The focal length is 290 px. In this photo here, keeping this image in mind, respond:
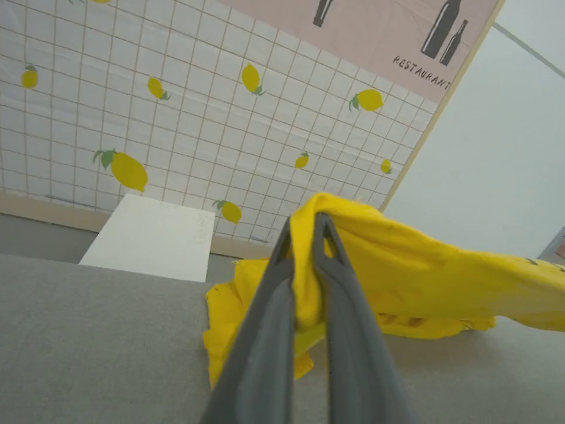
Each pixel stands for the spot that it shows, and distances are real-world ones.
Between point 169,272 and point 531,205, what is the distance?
56.87 inches

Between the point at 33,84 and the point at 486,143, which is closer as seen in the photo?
the point at 33,84

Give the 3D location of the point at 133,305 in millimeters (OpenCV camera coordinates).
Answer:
(-124, 78, 246)

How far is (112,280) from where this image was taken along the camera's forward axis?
0.865ft

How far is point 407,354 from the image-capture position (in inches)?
11.66

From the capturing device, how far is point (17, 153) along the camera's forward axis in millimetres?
622

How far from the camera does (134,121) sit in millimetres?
618

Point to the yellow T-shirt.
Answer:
[423, 277]

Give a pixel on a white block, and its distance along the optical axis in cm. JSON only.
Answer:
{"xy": [149, 238], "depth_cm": 61.4}

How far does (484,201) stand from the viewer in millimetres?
1116

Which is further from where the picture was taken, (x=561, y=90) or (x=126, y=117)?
(x=561, y=90)

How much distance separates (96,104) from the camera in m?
0.588

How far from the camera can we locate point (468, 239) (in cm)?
122.6

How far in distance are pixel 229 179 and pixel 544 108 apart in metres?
1.115

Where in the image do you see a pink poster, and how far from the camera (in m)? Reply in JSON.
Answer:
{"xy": [381, 29], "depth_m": 0.583}

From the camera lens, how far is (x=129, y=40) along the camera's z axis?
1.750 feet

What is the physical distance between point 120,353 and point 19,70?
624mm

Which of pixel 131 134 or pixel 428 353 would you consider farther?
pixel 131 134

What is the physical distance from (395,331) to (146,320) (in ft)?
0.832

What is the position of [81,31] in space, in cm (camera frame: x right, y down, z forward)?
(-36.7, -33.0, 51.5)
